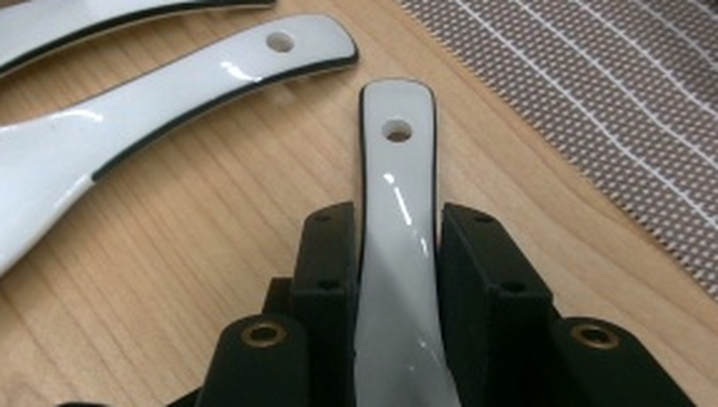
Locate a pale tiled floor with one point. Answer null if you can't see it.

null

